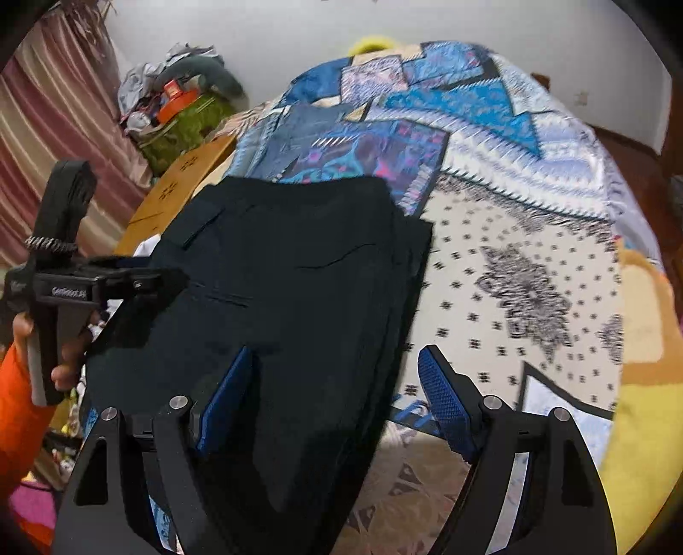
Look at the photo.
Looking through the camera, the bedspread seen at (534, 265) is about 18.2 cm away.
Between the spot at pixel (170, 102) and the spot at pixel (172, 409), the object deeper in the scene is the spot at pixel (170, 102).
Of the spot at pixel (523, 443) and the spot at pixel (463, 294), the one in front from the camera's view is the spot at pixel (523, 443).
From the viewpoint of this photo, the spot at pixel (537, 381) is 11.6 cm away.
For the spot at pixel (253, 452) versus the spot at pixel (229, 298), the deeper object is the spot at pixel (229, 298).
Taking depth into account, the spot at pixel (537, 381) and the bedspread seen at (534, 265) are 11.2 cm apart.
